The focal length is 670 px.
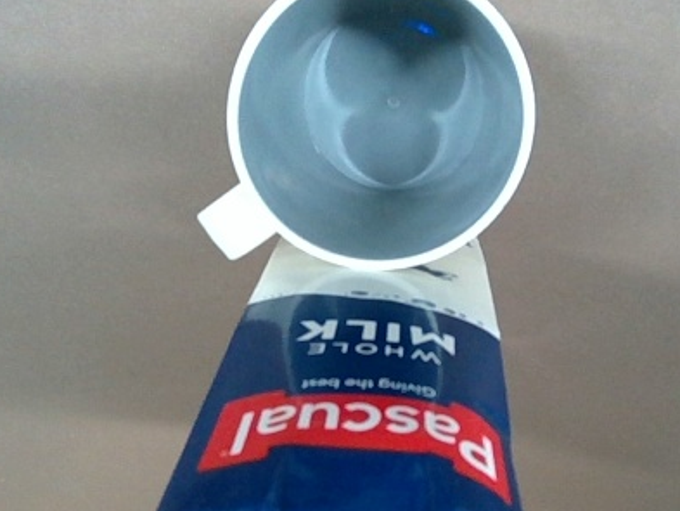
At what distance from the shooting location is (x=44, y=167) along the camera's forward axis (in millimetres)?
295

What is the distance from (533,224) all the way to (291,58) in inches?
4.72

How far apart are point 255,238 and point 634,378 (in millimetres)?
189

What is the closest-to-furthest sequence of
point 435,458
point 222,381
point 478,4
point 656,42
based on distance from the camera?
point 435,458 < point 222,381 < point 478,4 < point 656,42

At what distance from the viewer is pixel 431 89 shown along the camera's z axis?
26.4cm

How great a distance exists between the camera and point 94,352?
0.318 m

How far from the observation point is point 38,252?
307 mm

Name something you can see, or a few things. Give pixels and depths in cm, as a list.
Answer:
- cup (381, 111): 27.0 cm
- milk (355, 440): 11.3 cm

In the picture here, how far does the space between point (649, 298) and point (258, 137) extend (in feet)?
0.600

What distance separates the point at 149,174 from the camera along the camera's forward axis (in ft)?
0.951

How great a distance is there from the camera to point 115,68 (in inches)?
10.98

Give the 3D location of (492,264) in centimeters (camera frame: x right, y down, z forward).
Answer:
(6.5, 0.4, 28.3)

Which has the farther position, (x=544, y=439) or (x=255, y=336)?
(x=544, y=439)

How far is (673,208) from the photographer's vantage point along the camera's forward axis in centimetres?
26.7

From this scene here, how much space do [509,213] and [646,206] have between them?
0.185 ft

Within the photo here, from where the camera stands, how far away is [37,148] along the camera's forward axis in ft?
0.960

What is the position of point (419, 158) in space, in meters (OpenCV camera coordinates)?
(0.033, -0.039, 0.272)

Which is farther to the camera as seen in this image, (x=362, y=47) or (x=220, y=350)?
(x=220, y=350)
